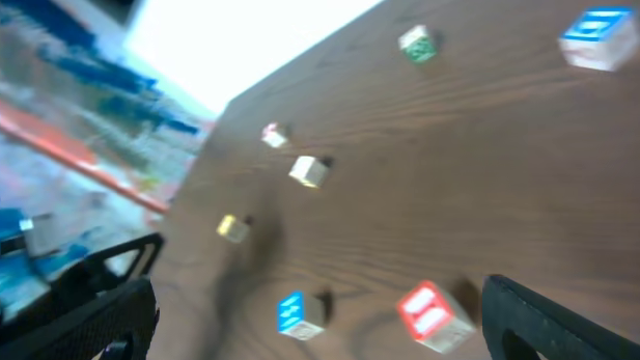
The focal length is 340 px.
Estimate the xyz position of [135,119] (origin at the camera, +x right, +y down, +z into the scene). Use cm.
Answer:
(-62.8, -20.5, 112.5)

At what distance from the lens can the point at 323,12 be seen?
27.88 inches

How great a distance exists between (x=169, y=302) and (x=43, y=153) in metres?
0.769

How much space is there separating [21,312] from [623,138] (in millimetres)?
505

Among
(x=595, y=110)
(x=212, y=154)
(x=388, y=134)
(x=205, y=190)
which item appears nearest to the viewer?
(x=595, y=110)

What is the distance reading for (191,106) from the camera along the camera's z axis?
1224 millimetres

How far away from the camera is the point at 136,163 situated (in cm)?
114.7

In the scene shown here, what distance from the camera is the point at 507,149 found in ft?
0.889

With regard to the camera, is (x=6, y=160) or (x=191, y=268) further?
(x=6, y=160)

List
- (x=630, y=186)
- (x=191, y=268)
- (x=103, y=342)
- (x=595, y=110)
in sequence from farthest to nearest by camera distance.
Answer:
(x=191, y=268) > (x=595, y=110) > (x=630, y=186) > (x=103, y=342)

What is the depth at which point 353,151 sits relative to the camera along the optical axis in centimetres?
42.5

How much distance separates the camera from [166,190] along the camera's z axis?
1.212m

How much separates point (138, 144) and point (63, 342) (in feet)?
4.055

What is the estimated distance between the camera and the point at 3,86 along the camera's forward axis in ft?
3.029

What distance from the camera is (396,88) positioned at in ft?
1.408

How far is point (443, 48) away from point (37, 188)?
3.888 feet

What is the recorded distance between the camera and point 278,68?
2.826 feet

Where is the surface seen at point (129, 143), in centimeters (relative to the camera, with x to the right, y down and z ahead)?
(-65.0, -12.4, 112.6)

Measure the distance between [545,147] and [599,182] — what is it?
4.5cm

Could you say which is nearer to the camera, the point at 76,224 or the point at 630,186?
the point at 630,186

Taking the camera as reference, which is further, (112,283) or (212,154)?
(212,154)

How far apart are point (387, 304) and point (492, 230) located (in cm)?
10.0

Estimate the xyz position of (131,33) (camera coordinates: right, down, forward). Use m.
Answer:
(-0.589, -0.456, 1.028)
